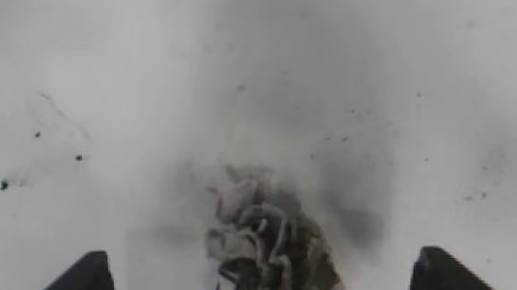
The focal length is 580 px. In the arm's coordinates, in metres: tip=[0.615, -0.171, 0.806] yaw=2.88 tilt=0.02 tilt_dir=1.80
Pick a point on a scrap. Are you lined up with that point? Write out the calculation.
Scrap: pixel (268, 281)
Going straight down, the gripper lands at: (259, 265)
Gap right in the picture ≈ 0.001 m
Gap up in the picture ≈ -0.002 m
Picture right, in the arm's axes = (cos(yaw), sin(yaw)) = (cos(2.88), sin(2.88)) = (-0.966, 0.259)
Picture up, in the arm's axes = (-sin(yaw), cos(yaw)) = (-0.259, -0.966)
Move = gap right × picture right + gap up × picture up = 0.001 × (-0.966, 0.259) + (-0.002) × (-0.259, -0.966) = (0.000, 0.002) m
Target = tip + move = (0.615, -0.171) + (0.000, 0.002) = (0.615, -0.169) m
Distance to move = √(0.000² + 0.002²) = 0.002 m
Lined up (within 0.02 m)? 0.002 < 0.02, so yes
